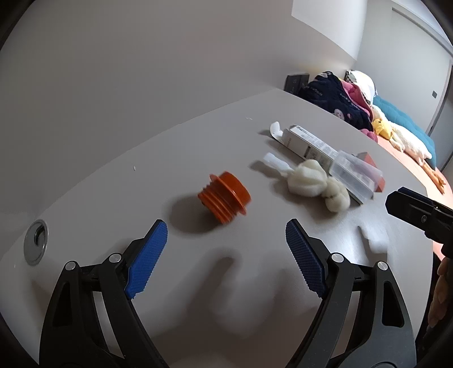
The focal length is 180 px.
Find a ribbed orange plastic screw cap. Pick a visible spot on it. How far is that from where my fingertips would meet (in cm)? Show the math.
Where the fingertips would meet: at (227, 226), depth ≈ 13.1 cm
Ribbed orange plastic screw cap: at (225, 197), depth ≈ 13.0 cm
Ahead = object depth − fingertip depth = 13.0 − 13.1 = -0.1 cm
Right of the fingertips ≈ -0.1 cm
Down from the fingertips ≈ -2.2 cm
Total distance = √(ahead² + right² + down²) = √((-0.1)² + (-0.1)² + (-2.2)²) = 2.2 cm
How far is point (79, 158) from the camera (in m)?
0.15
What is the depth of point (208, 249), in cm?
13.6
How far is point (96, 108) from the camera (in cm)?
14.1
